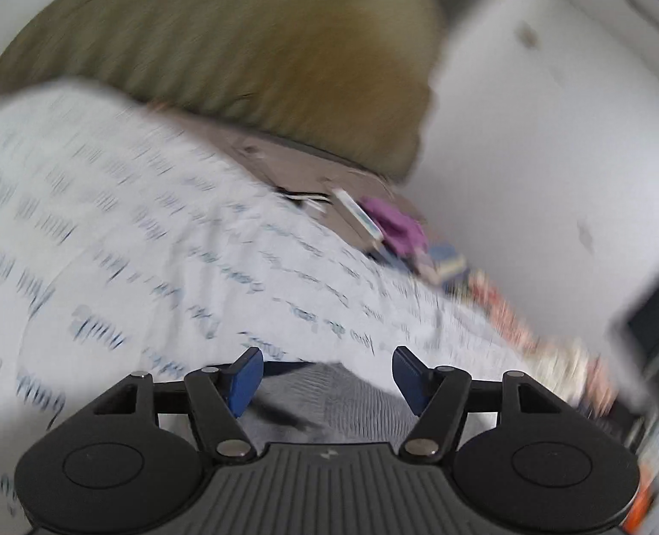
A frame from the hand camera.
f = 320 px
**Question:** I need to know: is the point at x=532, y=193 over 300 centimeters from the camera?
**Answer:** no

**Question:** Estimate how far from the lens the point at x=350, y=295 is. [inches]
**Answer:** Somewhere near 16.4 inches.

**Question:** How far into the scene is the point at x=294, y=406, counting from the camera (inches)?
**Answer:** Roughly 9.0 inches from the viewpoint.

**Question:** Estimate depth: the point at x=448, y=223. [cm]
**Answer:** The camera is 191.0 centimeters from the point at x=448, y=223.

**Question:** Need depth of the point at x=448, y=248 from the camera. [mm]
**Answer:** Estimated at 1460 millimeters.

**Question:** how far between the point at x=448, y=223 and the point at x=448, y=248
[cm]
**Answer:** Around 52.0 centimeters.

